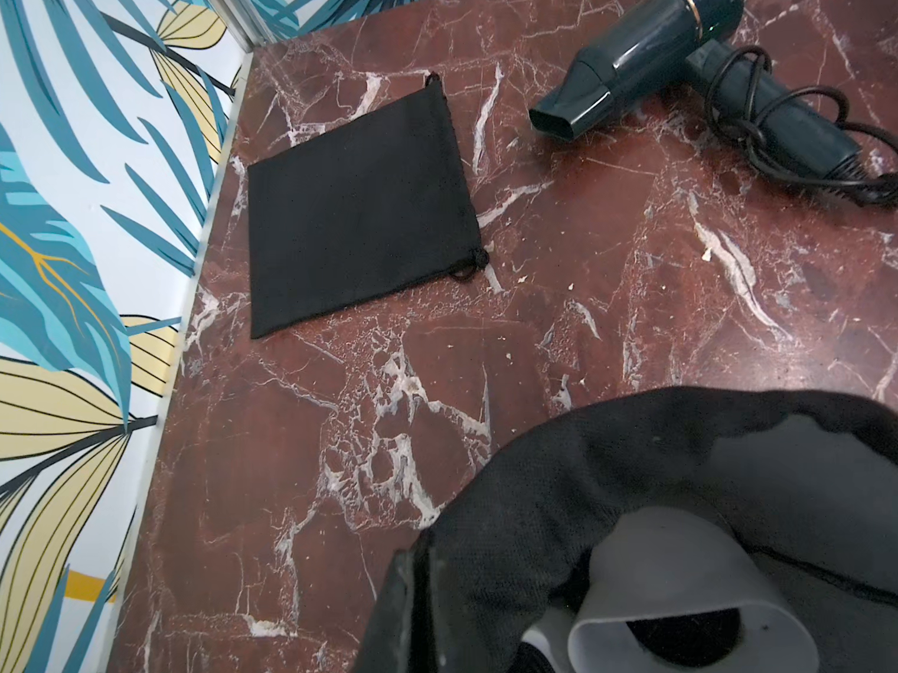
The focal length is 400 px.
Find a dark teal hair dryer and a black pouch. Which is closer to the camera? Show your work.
Dark teal hair dryer: at (665, 46), depth: about 31.0 cm
Black pouch: at (362, 213), depth: about 41.2 cm
Comparison: 31.0 < 41.2
Closer to the camera: dark teal hair dryer
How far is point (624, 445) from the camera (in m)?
0.11
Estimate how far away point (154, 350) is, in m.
0.45
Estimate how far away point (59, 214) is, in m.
0.37
